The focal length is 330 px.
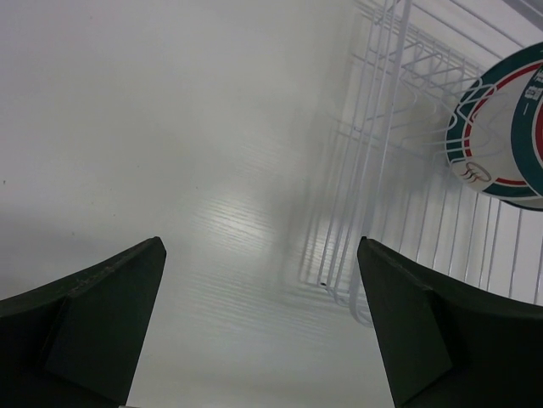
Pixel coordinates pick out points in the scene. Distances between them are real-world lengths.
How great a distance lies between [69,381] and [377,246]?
4.22 inches

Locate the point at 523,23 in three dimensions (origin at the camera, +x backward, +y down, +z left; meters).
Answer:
(-0.570, -0.312, -0.431)

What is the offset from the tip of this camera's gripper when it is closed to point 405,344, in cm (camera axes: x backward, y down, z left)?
(4.8, 2.4, -4.7)

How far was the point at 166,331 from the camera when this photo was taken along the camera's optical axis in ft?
1.096

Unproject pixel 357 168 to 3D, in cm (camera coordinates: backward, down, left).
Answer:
(-42.8, -4.6, -10.7)

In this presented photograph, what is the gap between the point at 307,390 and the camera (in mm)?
387

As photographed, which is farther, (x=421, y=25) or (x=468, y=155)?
(x=421, y=25)

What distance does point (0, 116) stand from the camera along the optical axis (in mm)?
292

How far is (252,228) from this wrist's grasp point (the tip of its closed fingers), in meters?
0.222

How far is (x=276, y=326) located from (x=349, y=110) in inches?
11.11

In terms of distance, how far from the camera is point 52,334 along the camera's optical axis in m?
0.076

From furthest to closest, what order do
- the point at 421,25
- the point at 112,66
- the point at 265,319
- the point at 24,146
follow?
1. the point at 421,25
2. the point at 265,319
3. the point at 112,66
4. the point at 24,146

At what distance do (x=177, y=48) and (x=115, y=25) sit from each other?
0.062m

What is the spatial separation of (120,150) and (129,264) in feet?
0.803

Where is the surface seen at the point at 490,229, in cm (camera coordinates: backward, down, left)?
(-51.0, 4.0, -33.5)

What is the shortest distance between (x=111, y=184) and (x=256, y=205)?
0.149m

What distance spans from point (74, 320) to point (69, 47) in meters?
0.326

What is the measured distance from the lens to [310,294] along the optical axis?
1.292 ft

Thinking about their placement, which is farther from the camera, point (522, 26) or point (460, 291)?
point (522, 26)

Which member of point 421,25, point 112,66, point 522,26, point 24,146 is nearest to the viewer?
point 24,146

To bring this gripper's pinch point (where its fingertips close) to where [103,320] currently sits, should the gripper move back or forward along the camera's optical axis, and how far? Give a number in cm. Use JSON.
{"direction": "back", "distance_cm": 5.1}

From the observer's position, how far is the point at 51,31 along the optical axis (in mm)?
310

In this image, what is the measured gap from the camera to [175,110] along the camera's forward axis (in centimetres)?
34.7

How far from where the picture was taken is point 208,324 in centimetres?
34.9

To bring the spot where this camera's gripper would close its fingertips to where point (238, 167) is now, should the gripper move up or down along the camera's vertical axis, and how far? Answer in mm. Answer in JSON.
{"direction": "up", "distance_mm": 59}

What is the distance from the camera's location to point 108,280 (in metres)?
0.101

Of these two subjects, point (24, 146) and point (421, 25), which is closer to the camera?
point (24, 146)
